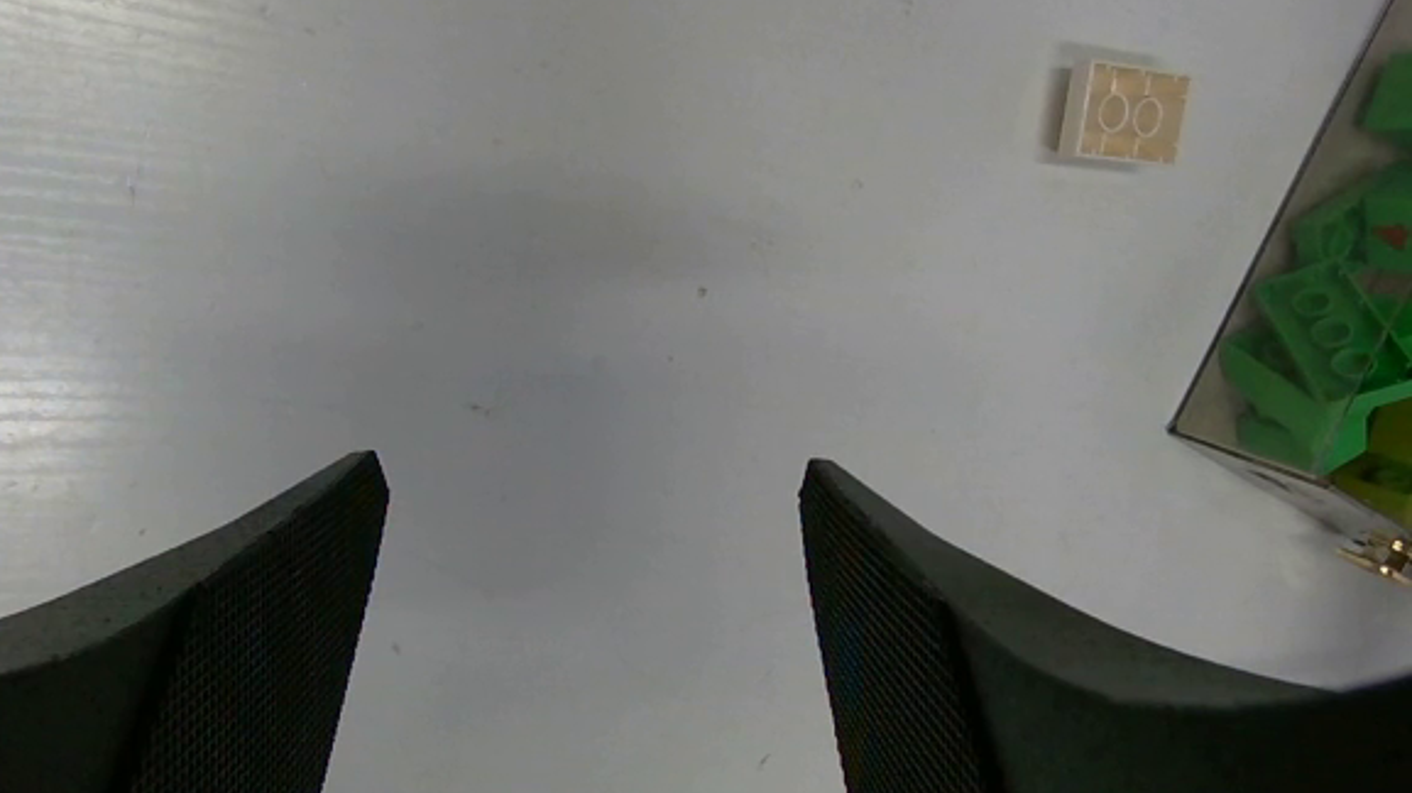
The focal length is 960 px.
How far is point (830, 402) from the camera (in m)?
0.32
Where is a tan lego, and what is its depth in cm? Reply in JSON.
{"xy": [1124, 108], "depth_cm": 31.7}
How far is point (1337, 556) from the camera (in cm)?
45.3
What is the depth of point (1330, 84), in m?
0.38
